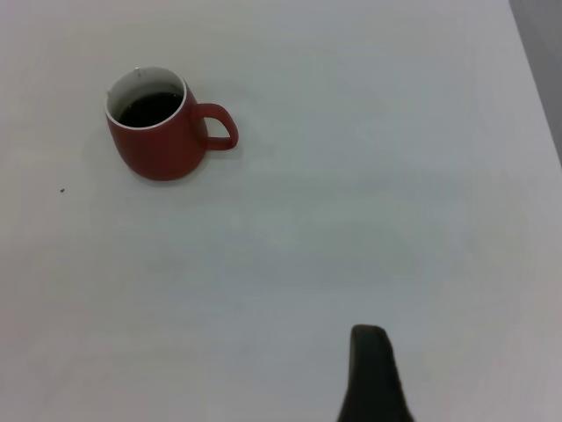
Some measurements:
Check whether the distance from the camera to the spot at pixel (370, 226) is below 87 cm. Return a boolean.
True
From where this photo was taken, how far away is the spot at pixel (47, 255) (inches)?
21.4 in.
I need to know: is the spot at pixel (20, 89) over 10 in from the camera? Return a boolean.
True
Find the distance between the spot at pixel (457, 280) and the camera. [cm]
51.6 cm.
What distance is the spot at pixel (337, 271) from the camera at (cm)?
52.4 cm.
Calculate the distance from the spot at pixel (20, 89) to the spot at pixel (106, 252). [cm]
25.7 cm.
